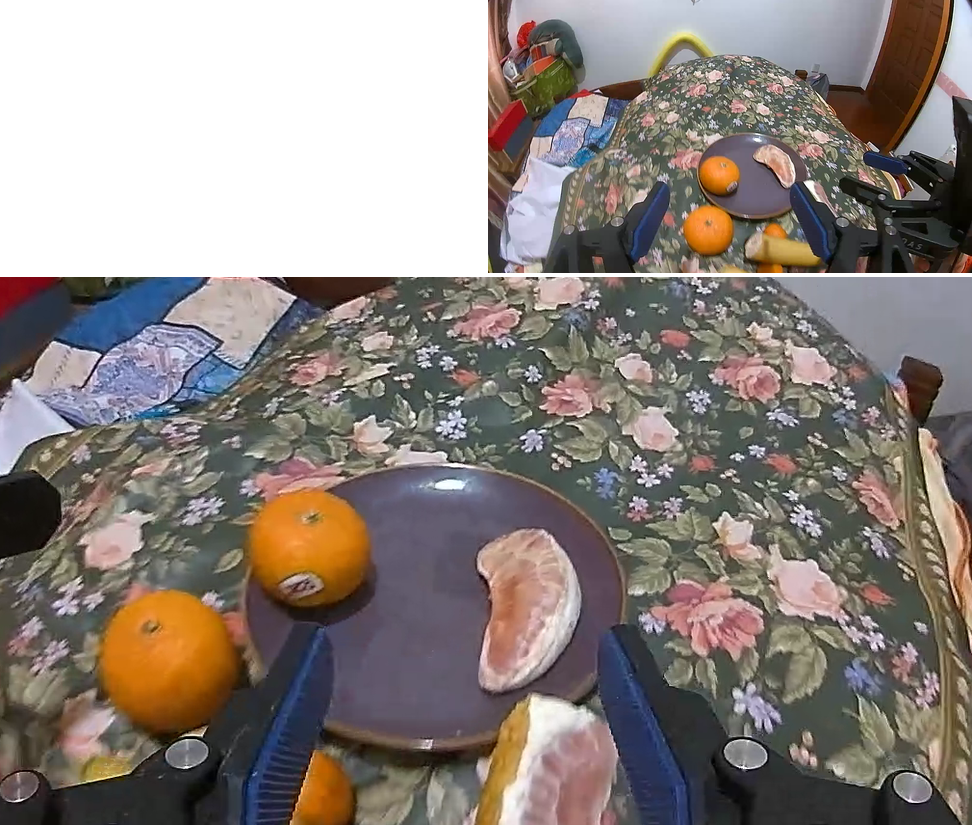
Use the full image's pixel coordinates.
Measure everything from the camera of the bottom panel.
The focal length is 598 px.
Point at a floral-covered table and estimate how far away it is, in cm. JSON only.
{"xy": [671, 432], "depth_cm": 43.0}
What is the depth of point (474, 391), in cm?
45.5
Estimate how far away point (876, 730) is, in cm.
23.5
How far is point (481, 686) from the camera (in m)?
0.26
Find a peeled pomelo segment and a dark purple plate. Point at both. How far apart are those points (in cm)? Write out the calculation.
Peeled pomelo segment: pixel (527, 607), depth ≈ 27.5 cm
Dark purple plate: pixel (421, 704), depth ≈ 25.2 cm
Offset across the image ≈ 6.3 cm
Depth offset = 27.5 - 25.2 = 2.3 cm
Total distance = sqrt(offset across the image^2 + depth offset^2) = sqrt(6.3^2 + 2.3^2) = 6.7 cm
